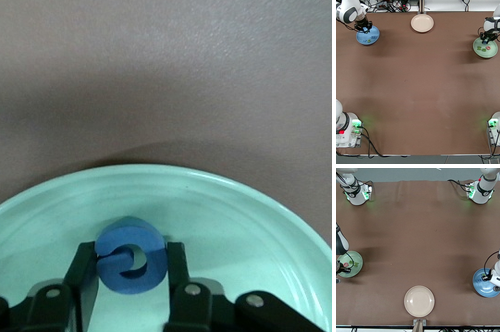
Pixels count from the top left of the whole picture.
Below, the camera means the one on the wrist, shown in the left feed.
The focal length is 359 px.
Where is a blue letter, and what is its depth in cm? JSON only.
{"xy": [127, 258], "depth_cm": 14.7}
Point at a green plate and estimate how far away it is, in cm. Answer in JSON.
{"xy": [263, 227], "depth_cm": 16.0}
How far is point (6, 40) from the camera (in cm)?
15.1
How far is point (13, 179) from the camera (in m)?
0.16
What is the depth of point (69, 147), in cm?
16.0
